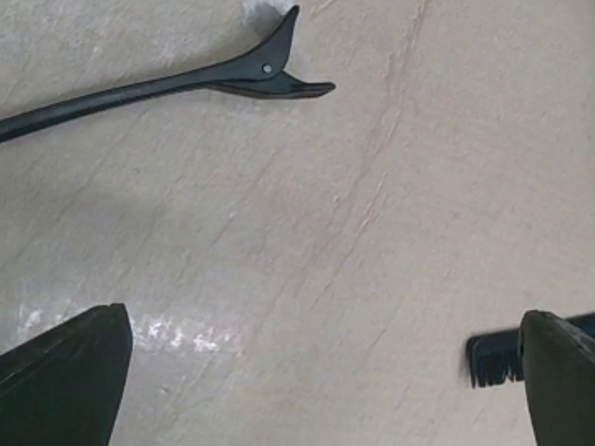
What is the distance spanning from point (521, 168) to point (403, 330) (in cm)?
7.8

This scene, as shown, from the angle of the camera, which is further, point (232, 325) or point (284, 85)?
point (232, 325)

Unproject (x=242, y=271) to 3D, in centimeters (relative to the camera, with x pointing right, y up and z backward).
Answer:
(-1.6, -1.5, -22.1)

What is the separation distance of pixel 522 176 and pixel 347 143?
0.085 m

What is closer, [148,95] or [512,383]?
[148,95]

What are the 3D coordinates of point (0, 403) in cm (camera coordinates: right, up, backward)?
(-3.9, -2.4, -9.8)

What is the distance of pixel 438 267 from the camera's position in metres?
0.262

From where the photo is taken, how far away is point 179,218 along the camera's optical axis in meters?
0.206

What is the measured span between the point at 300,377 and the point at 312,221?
0.177ft

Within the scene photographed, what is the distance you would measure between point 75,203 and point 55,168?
0.011 metres

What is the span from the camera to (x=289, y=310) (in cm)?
23.3

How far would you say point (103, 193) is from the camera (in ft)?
0.636

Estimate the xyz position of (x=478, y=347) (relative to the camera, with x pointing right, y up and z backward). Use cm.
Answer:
(7.2, -4.9, -27.9)

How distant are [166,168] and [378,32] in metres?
0.080

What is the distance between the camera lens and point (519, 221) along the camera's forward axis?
10.95 inches

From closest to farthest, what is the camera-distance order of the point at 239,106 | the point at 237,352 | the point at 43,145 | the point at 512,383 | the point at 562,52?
the point at 43,145 < the point at 239,106 < the point at 237,352 < the point at 562,52 < the point at 512,383

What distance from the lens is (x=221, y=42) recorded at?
19.9 centimetres

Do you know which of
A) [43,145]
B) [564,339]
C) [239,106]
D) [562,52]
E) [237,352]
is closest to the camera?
[564,339]

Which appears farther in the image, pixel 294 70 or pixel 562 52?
pixel 562 52

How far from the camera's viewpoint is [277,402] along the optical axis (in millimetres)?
240

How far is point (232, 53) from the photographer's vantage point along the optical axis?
20.2 cm

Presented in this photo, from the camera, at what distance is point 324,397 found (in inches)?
9.81

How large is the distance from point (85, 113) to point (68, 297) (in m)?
0.050
